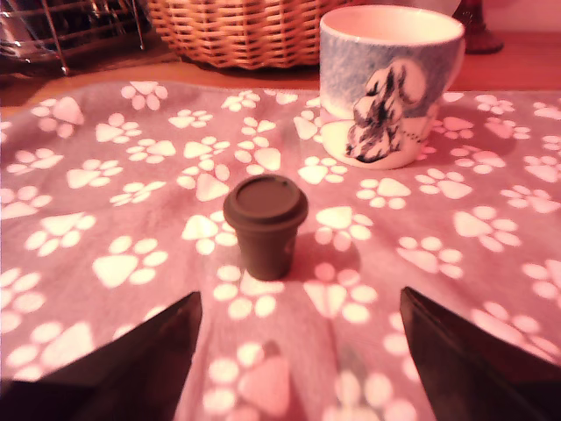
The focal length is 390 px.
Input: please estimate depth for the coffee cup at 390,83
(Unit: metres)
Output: Roughly 0.219 metres.
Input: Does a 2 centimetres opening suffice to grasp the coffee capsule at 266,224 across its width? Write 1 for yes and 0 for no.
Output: 0
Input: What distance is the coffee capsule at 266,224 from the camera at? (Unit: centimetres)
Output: Roughly 15.6 centimetres.
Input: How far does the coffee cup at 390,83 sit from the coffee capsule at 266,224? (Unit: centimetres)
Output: Roughly 11.8 centimetres.
